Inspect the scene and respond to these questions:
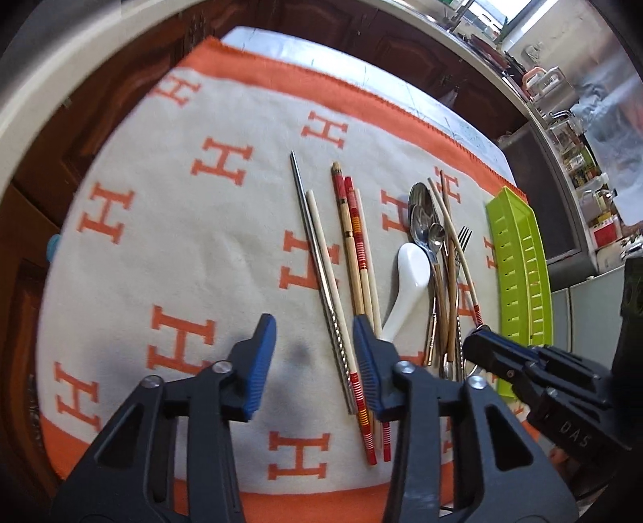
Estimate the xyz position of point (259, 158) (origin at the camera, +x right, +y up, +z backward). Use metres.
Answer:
(-0.047, 0.078, -0.192)

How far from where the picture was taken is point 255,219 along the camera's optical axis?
6.90 inches

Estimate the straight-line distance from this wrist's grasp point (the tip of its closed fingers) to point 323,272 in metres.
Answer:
0.052

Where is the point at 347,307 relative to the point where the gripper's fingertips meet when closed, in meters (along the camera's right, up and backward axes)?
(0.024, -0.005, -0.047)

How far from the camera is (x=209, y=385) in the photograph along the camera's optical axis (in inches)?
2.57

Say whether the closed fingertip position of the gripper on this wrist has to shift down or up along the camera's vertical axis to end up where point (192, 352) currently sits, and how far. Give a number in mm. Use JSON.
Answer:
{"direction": "down", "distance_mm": 28}

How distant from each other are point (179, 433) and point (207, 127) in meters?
0.240

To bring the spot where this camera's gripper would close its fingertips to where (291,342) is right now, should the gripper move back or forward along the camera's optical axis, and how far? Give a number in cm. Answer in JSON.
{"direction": "forward", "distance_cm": 2.6}

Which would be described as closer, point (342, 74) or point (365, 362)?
point (365, 362)

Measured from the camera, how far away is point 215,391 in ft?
0.208

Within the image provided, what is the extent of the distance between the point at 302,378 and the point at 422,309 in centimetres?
12.0

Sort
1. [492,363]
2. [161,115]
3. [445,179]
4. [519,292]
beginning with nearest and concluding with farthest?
[492,363] → [161,115] → [519,292] → [445,179]

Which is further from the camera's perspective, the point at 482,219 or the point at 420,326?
the point at 482,219

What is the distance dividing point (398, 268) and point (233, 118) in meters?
0.199

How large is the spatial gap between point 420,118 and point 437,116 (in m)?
0.063

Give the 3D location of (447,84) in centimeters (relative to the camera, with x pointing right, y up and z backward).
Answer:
(46.3, 59.0, -62.7)

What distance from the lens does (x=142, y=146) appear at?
6.21 inches

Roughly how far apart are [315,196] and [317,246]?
0.044 metres

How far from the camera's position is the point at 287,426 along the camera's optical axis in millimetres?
136

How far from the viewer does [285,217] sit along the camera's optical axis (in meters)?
0.184

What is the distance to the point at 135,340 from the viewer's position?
0.396 feet

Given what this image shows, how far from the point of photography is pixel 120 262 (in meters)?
0.131

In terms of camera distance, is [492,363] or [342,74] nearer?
[492,363]

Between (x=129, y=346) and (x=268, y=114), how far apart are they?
228 mm

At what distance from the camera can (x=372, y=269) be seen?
0.612ft

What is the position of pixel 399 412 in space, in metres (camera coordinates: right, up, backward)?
(0.028, -0.053, -0.066)

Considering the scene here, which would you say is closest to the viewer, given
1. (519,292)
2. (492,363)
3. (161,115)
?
(492,363)
